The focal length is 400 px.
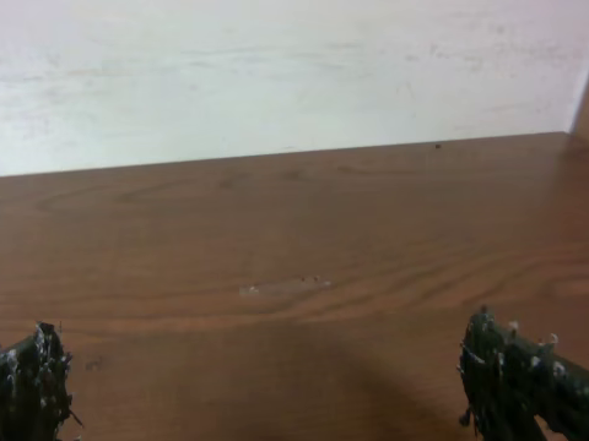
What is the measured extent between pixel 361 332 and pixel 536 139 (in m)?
0.515

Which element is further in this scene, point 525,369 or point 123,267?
point 123,267

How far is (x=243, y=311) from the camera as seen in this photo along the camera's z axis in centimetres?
33.3

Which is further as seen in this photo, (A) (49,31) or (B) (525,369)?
(A) (49,31)

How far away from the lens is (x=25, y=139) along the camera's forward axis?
542 mm

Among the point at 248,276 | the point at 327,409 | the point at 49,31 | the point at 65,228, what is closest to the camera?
the point at 327,409

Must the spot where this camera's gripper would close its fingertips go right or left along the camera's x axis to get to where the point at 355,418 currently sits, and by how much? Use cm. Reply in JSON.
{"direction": "right", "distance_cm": 4.7}

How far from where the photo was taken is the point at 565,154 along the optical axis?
0.602 metres

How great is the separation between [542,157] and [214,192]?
0.465 meters

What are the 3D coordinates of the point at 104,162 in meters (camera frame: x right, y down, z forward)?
(-0.289, -0.089, 0.581)

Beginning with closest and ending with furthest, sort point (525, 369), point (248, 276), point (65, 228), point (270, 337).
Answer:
point (525, 369), point (270, 337), point (248, 276), point (65, 228)

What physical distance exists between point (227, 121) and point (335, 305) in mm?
353

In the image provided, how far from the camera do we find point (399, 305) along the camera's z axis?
341 millimetres

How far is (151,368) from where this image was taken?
11.17 inches

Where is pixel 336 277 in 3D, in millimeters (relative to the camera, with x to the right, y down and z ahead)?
(38, 52, 371)

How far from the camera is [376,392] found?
10.71 inches

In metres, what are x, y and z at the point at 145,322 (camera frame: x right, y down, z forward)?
(-0.124, 0.085, 0.321)

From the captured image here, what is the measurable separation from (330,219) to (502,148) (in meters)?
0.334

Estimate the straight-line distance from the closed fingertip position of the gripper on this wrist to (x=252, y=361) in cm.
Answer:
21.0

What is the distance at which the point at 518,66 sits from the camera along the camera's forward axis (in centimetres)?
61.7

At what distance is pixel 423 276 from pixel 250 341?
0.170 m

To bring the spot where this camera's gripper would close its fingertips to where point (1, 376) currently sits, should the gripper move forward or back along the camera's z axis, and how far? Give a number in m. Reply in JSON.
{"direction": "back", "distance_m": 0.025}

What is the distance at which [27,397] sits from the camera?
0.249 ft

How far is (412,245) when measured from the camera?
0.415 metres

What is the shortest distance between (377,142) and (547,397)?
59.7cm

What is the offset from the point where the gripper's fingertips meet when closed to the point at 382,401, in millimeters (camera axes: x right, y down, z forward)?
(66, 84, 172)

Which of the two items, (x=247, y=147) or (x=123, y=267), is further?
(x=247, y=147)
